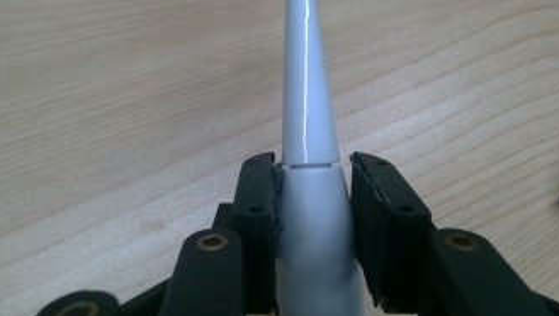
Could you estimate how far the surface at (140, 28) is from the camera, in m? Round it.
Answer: Roughly 0.16 m.
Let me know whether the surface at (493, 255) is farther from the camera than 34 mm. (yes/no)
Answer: Yes
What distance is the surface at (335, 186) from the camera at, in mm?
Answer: I'd say 94 mm.
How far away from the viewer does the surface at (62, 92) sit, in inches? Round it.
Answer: Around 6 in.
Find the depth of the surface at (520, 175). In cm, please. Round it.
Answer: It's about 16 cm away.
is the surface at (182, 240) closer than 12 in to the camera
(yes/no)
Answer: Yes
